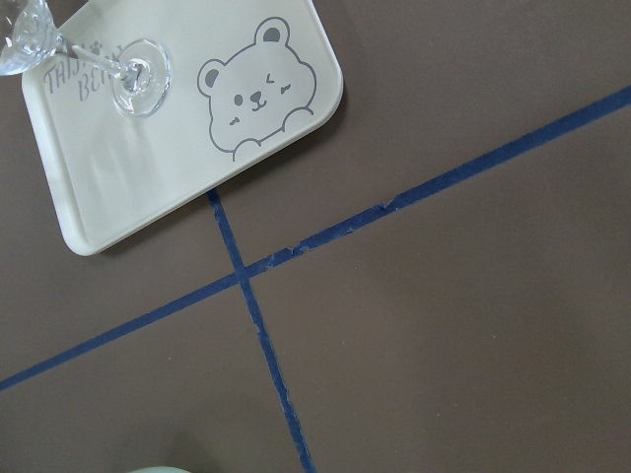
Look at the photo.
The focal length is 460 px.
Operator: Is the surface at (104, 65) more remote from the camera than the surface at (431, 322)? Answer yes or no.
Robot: yes
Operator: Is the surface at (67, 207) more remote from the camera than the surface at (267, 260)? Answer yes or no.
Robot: yes
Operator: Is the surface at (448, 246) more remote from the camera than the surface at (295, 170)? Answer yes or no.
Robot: no
